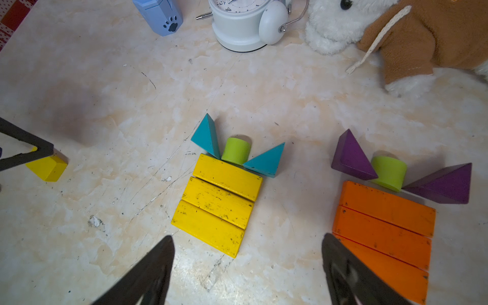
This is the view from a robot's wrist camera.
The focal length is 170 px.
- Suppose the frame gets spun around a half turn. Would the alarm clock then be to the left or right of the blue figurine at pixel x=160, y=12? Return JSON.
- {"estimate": "left"}
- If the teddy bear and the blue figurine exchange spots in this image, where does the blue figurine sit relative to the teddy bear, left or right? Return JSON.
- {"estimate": "right"}
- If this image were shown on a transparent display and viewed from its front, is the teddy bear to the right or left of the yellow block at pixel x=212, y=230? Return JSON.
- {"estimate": "right"}
